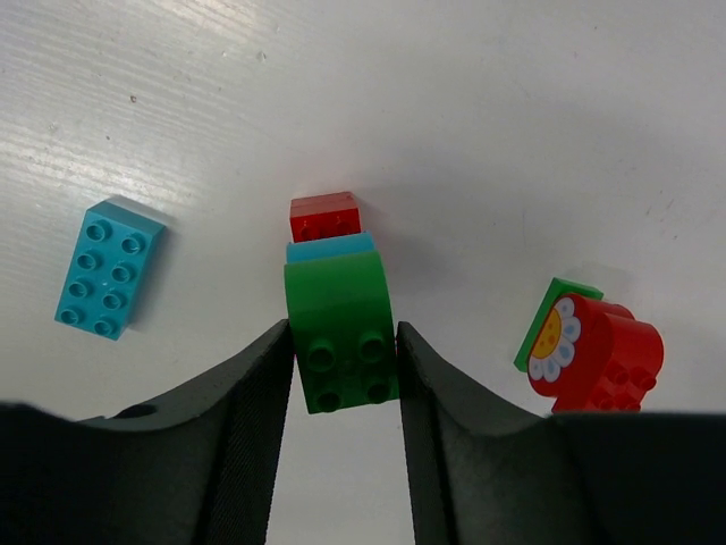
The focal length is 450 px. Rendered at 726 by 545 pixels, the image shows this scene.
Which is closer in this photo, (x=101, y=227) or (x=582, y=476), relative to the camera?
(x=582, y=476)

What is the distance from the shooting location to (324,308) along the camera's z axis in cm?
13.3

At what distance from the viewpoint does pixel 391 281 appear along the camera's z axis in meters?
0.257

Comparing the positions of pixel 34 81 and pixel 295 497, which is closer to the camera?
pixel 34 81

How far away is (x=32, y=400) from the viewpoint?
258mm

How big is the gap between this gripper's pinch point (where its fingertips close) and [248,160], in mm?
118

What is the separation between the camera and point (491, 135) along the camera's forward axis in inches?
9.20

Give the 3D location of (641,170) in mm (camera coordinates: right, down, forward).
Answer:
(160, -60, 251)

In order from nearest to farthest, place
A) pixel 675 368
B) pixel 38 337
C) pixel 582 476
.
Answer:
1. pixel 582 476
2. pixel 38 337
3. pixel 675 368

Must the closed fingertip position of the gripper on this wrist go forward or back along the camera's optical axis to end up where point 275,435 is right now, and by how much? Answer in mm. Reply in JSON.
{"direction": "back", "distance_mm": 29}

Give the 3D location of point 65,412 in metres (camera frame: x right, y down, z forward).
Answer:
(-0.178, 0.082, 0.263)

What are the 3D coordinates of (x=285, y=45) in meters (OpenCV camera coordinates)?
(-0.036, -0.108, 0.207)

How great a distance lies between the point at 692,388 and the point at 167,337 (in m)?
0.358

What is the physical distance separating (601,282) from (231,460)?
0.263 m

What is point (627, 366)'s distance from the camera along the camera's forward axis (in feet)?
0.708

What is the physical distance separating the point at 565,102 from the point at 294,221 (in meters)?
0.156

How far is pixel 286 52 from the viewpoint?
20.8 cm

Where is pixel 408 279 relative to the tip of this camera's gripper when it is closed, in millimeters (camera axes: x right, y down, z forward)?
(33, -15, 109)

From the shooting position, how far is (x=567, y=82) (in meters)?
0.228

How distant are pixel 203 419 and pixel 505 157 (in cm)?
21.6

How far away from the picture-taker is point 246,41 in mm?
204

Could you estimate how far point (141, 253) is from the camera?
0.708ft

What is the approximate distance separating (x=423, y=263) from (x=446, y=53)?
0.359ft

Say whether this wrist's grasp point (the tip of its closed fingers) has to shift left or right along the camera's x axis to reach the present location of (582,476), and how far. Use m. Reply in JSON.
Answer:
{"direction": "right", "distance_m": 0.024}

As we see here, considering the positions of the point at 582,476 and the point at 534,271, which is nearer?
the point at 582,476

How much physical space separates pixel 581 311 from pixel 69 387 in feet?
0.967

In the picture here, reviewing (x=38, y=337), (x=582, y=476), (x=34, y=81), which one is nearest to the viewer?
(x=582, y=476)
